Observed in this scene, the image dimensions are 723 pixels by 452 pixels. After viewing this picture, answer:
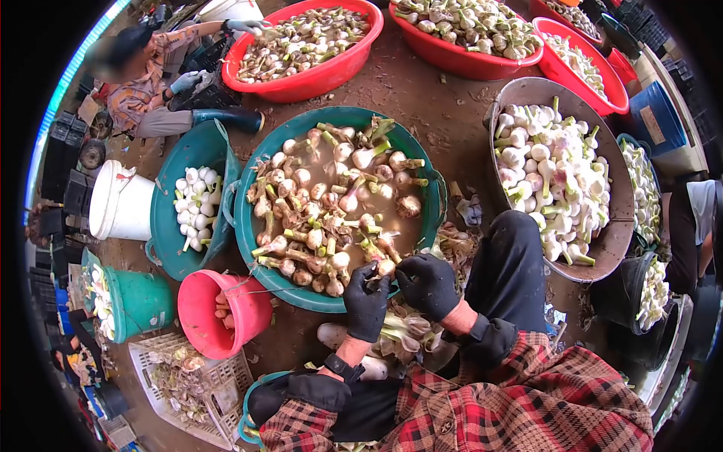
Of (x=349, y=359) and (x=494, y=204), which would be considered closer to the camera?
(x=349, y=359)

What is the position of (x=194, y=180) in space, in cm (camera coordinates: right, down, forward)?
(-71.9, -20.9, 68.2)

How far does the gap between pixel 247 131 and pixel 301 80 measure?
31.7 cm

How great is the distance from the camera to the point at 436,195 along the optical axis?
0.533m

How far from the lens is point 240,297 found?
512 millimetres

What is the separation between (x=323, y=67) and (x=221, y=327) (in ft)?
3.000

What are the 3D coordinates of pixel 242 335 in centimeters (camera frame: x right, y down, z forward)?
(-34.9, 26.4, 48.4)

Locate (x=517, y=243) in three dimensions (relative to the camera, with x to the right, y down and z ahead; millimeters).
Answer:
(258, 20, 373)

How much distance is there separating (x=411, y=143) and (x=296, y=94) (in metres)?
0.513

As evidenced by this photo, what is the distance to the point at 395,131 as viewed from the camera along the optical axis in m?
0.572

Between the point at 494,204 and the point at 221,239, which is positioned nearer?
the point at 221,239

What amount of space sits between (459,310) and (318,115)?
0.601 m

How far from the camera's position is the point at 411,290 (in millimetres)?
336

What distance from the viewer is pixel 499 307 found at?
37.3cm

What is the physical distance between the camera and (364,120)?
0.575 metres

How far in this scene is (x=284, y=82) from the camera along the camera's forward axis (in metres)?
0.605

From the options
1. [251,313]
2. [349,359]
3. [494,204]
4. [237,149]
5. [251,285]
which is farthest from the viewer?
[237,149]

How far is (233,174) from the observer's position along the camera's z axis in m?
0.581

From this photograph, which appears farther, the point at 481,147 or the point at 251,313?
the point at 481,147

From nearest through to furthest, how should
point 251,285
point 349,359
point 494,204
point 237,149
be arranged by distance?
point 349,359 → point 251,285 → point 494,204 → point 237,149

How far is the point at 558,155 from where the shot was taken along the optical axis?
48.8cm

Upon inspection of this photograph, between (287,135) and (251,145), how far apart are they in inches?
11.24

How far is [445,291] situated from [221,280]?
530mm
